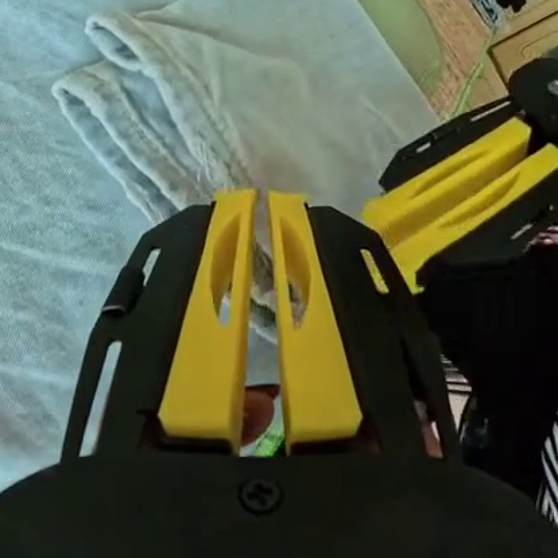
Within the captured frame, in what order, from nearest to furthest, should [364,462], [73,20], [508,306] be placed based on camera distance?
1. [364,462]
2. [73,20]
3. [508,306]

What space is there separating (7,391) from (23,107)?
0.541 ft

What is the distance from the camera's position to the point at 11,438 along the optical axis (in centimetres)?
15.9

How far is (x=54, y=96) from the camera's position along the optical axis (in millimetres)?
192

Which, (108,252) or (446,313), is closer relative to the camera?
(108,252)

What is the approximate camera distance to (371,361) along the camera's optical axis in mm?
77

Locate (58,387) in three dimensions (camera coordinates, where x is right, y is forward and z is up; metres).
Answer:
(-0.115, 0.179, -0.062)

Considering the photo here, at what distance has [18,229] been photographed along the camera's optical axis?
0.178 metres

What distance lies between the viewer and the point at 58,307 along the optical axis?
18.6 cm

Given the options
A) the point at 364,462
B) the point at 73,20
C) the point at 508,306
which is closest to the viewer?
the point at 364,462

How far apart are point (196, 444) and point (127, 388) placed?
17 mm

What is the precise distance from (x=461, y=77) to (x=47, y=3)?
0.656 metres

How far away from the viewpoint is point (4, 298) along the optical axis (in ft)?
0.558

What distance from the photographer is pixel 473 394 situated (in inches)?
21.03

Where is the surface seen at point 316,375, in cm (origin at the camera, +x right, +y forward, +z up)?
(0.7, 7.5, -1.9)

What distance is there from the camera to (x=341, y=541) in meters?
0.049

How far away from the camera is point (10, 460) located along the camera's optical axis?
0.514 feet

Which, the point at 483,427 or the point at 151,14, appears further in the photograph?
the point at 483,427

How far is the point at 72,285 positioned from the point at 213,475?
0.174 metres

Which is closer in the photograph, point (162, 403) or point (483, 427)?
point (162, 403)

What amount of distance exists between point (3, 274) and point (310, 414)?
18.5 cm

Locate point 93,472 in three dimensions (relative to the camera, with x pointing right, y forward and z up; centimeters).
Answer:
(-2.9, 5.4, -3.3)

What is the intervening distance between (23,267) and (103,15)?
0.555ft
